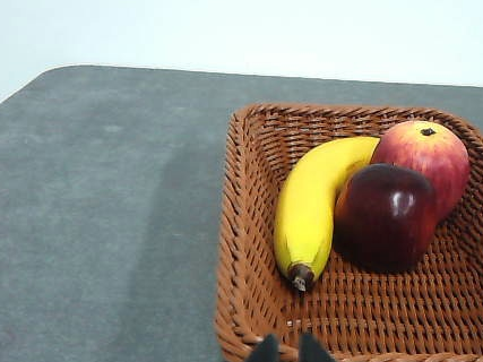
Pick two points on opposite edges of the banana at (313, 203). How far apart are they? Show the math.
Physical span ≈ 3.8 cm
Opposite edges: (282, 190), (333, 212)
Span in the image = √((333 - 282)² + (212 - 190)²) = 56 px
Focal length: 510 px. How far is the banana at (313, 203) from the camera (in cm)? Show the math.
Depth = focal length × physical span / span in the image = 510 × 3.8 / 56 = 34.6 cm
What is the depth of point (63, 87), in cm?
64.2
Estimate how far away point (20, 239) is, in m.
0.36
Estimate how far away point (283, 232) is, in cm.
30.3
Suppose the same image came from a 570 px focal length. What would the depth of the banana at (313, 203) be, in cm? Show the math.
Depth = focal length × physical span / span in the image = 570 × 3.8 / 56 = 38.7 cm
